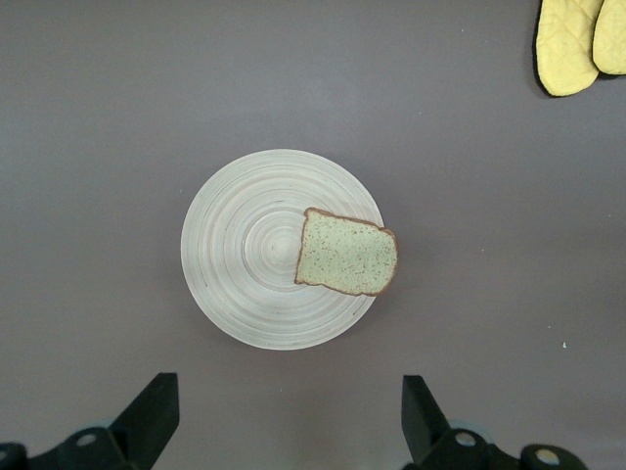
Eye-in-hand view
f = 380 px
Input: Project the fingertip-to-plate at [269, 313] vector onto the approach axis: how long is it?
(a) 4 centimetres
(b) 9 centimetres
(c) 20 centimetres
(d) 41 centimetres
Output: (d) 41 centimetres
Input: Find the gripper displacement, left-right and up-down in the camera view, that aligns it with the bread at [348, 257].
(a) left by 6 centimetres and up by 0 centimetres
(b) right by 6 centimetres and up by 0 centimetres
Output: (b) right by 6 centimetres and up by 0 centimetres
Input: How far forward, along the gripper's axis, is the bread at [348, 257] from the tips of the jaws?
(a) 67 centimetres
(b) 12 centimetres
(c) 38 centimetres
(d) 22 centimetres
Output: (c) 38 centimetres
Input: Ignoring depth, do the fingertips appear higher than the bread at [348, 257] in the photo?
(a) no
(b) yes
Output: (a) no
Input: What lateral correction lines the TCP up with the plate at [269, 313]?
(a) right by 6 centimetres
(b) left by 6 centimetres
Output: (b) left by 6 centimetres
